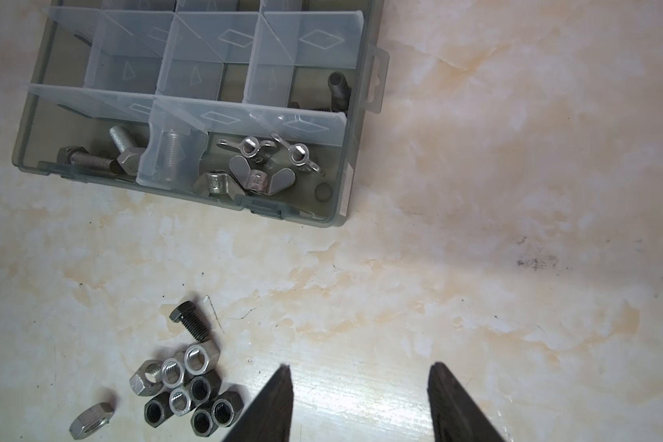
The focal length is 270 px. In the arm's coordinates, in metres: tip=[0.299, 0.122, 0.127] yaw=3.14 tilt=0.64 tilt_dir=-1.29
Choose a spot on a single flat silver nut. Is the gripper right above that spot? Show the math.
Single flat silver nut: at (91, 419)
Spot straight below the gripper: (389, 319)
Offset right in the picture ≈ -0.255 m
Offset up in the picture ≈ -0.082 m
Picture right, in the arm's axes = (cos(yaw), sin(yaw)) = (cos(3.14), sin(3.14)) = (-1.000, 0.002)
Picture up, in the arm's axes = (-sin(yaw), cos(yaw)) = (-0.002, -1.000)
Move = offset right * picture right + offset up * picture up = -0.255 * (-1.000, 0.002) + (-0.082) * (-0.002, -1.000) = (0.255, 0.081) m
New position = tip + move = (0.299, 0.122) + (0.255, 0.081) = (0.554, 0.203) m
Length of the move = sqrt(0.255^2 + 0.081^2) = 0.268 m
Lined up (within 0.02 m)? 0.268 >= 0.02, so no
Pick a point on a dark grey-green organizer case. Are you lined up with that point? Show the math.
Dark grey-green organizer case: at (348, 165)
Spot straight below the gripper: (389, 319)
Offset right in the picture ≈ -0.020 m
Offset up in the picture ≈ 0.100 m
Picture right, in the arm's axes = (cos(yaw), sin(yaw)) = (cos(3.14), sin(3.14)) = (-1.000, 0.002)
Picture up, in the arm's axes = (-sin(yaw), cos(yaw)) = (-0.002, -1.000)
Move = offset right * picture right + offset up * picture up = -0.020 * (-1.000, 0.002) + 0.100 * (-0.002, -1.000) = (0.020, -0.100) m
New position = tip + move = (0.299, 0.122) + (0.020, -0.100) = (0.319, 0.022) m
Length of the move = sqrt(0.020^2 + (-0.100)^2) = 0.102 m
Lined up (within 0.02 m)? 0.102 >= 0.02, so no
